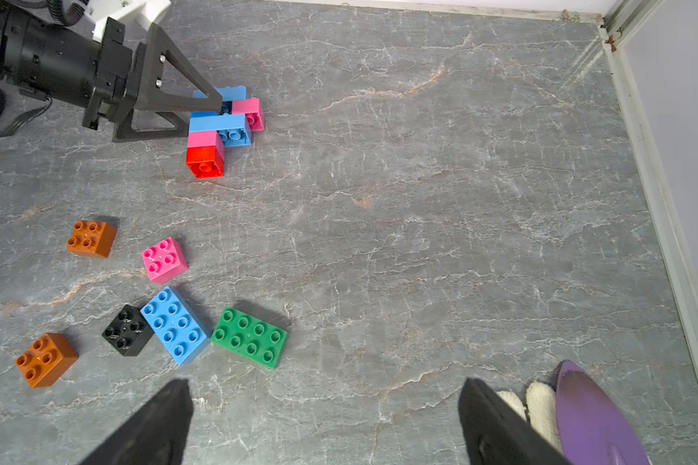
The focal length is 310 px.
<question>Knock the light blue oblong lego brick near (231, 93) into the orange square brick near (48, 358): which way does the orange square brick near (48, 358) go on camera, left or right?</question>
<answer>Left</answer>
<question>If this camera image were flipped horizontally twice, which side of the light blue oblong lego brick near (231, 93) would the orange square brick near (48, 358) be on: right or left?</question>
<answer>Left</answer>
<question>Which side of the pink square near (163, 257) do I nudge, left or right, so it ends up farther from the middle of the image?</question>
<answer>Right</answer>
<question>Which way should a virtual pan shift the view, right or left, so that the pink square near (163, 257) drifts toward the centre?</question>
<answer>Left</answer>
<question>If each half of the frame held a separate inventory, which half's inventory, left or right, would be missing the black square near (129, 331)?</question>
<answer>Right</answer>
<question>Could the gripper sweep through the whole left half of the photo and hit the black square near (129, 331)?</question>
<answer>Yes</answer>
